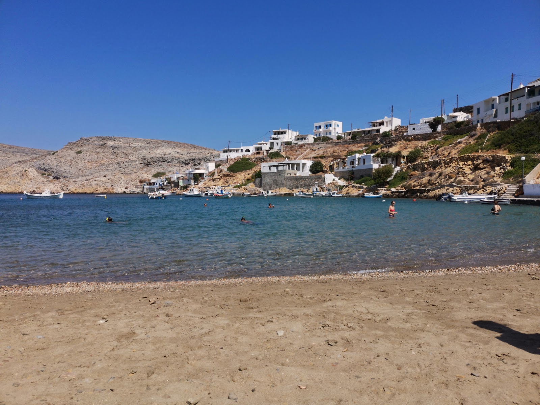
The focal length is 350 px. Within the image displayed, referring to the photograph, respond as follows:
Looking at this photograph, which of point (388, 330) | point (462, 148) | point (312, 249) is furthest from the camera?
point (462, 148)

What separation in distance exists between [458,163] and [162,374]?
180 ft

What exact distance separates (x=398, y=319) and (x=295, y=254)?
7333 millimetres

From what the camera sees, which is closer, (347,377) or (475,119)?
(347,377)

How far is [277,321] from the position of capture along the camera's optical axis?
5.80 m

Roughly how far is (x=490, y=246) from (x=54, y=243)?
61.9ft

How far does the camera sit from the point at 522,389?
3.59 meters

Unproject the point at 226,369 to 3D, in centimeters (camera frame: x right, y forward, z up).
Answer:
(-52, 418, -198)

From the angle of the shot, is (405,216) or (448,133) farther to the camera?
(448,133)

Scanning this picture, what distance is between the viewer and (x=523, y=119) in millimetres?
52750

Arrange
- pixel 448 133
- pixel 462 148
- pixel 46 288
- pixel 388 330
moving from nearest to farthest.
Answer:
pixel 388 330, pixel 46 288, pixel 462 148, pixel 448 133

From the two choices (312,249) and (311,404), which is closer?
(311,404)

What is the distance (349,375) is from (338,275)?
19.6 ft

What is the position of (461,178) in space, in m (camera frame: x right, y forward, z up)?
(26.01, 47.53, 3.23)

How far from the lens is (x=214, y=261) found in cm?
1195

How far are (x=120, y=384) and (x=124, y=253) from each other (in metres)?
10.3

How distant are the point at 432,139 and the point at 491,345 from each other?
70.2 metres

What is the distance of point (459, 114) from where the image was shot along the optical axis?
73250mm

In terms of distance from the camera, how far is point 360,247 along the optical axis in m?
14.1

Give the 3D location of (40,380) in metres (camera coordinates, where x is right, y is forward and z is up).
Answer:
(-2.58, 3.94, -2.00)

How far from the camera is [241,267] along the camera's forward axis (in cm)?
1108

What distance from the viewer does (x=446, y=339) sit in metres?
4.92

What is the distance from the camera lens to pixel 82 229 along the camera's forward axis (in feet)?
70.3
